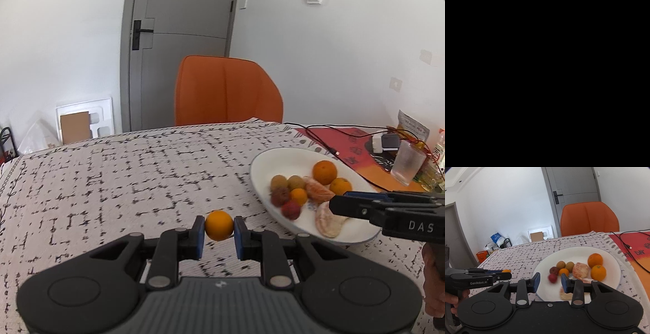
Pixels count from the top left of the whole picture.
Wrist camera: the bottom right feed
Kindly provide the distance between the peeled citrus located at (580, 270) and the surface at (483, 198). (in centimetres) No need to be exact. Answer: 231 cm
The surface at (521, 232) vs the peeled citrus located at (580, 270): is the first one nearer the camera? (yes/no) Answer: no
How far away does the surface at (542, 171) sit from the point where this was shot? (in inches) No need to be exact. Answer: 47 in
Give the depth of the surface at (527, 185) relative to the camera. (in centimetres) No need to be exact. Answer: 134 cm
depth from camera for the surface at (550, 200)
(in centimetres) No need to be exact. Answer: 143 cm
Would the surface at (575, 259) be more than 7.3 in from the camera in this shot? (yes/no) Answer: yes
